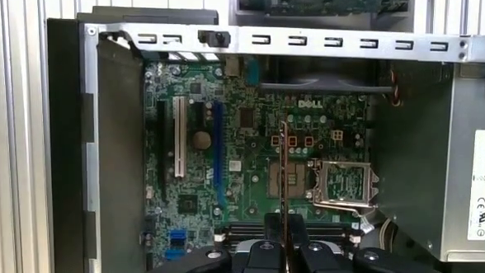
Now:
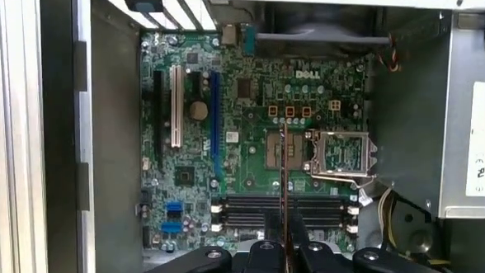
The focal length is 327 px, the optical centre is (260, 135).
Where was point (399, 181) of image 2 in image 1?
[401, 214]
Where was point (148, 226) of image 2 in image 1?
[151, 253]
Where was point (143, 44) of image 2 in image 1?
[147, 75]
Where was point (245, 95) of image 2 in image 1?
[248, 124]
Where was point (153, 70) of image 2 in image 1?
[156, 100]
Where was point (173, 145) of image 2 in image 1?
[177, 175]
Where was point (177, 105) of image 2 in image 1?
[181, 135]
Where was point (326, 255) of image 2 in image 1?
on the gripper
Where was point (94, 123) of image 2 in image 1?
[100, 171]
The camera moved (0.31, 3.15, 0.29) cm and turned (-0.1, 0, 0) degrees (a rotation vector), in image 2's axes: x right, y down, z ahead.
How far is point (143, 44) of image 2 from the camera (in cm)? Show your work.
In image 1: (147, 75)
Lens distortion: small
With the camera's turn undone = (147, 75) rotated by (0.1, 0, 0) degrees = (147, 74)
Shift in y = 74 - 44 = 30 px
Pixels from centre = 74 - 135 = -61 px
Depth = (focal length × move down - pixels from centre × move ahead) / shift = (327 × 3.15 - (-61) × 0.29) / 30 = (1030.05 - (-17.69)) / 30 = 1047.74 / 30 = 34.9 cm
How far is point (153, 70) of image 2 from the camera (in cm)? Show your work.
In image 1: (156, 100)
Lens distortion: small
With the camera's turn undone = (156, 100) rotated by (0.1, 0, 0) degrees = (156, 99)
Shift in y = 99 - 70 = 29 px
Pixels from centre = 99 - 135 = -36 px
Depth = (focal length × move down - pixels from centre × move ahead) / shift = (327 × 3.15 - (-36) × 0.29) / 29 = (1030.05 - (-10.44)) / 29 = 1040.49 / 29 = 35.9 cm
